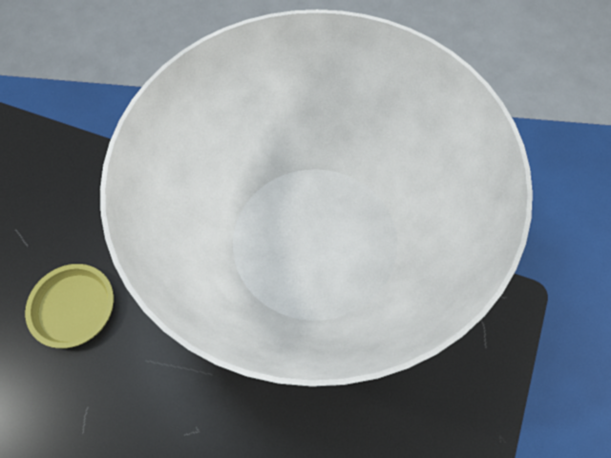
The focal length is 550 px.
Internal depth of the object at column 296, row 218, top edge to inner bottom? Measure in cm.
Roughly 9.7 centimeters.
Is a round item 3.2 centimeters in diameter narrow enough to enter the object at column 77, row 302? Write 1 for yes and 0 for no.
1
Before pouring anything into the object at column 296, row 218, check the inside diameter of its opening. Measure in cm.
Roughly 22.3 centimeters.
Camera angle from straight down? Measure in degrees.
Roughly 25 degrees.
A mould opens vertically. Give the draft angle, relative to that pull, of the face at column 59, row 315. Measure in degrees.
Roughly 90 degrees.
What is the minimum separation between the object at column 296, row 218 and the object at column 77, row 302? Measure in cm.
Roughly 5.8 centimeters.
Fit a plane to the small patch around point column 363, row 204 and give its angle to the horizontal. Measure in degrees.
Roughly 0 degrees.
